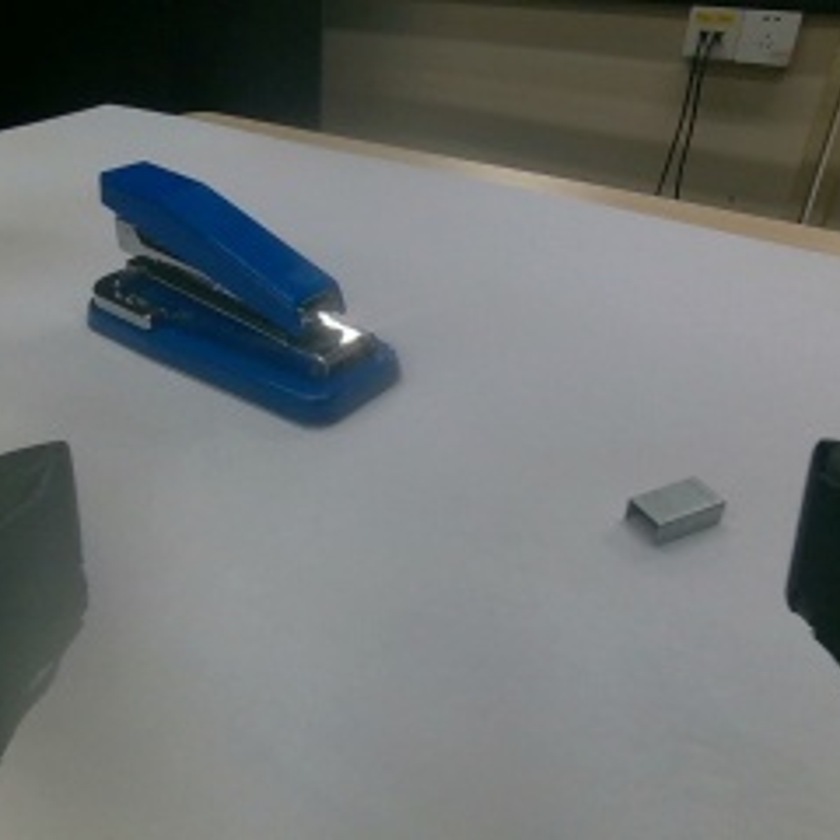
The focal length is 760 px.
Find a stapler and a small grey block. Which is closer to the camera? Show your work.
Stapler: at (222, 306), depth ≈ 27.7 cm
Small grey block: at (680, 509), depth ≈ 20.5 cm
Depths: 20.5 < 27.7
Closer: small grey block
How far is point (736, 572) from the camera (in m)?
0.197
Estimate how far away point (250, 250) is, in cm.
26.6
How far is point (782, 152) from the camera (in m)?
1.324
